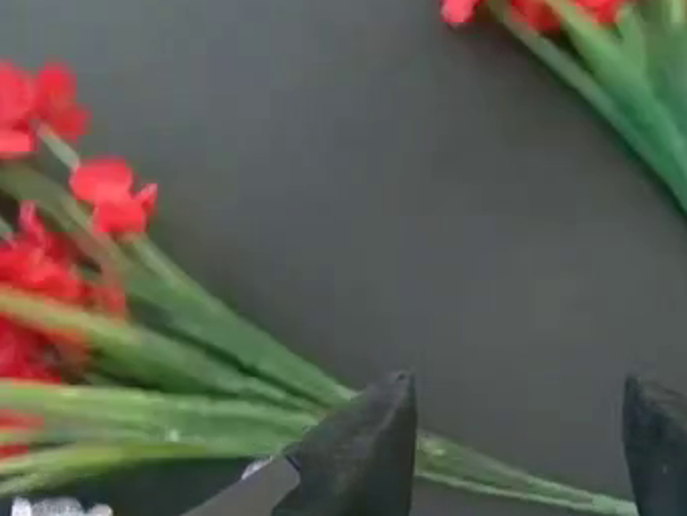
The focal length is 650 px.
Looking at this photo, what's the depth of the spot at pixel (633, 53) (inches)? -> 10.1 inches
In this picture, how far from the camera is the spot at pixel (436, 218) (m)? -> 0.262 metres
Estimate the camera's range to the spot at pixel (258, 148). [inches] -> 10.5 inches
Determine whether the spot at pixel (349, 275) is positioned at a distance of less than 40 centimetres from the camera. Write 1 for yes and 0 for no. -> 1
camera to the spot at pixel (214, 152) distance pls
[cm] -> 26.5 centimetres
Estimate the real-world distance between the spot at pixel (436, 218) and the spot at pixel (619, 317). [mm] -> 87 millimetres
